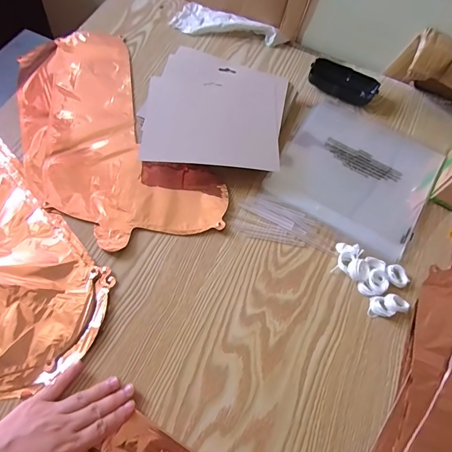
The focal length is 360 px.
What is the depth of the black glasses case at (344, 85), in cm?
58.3
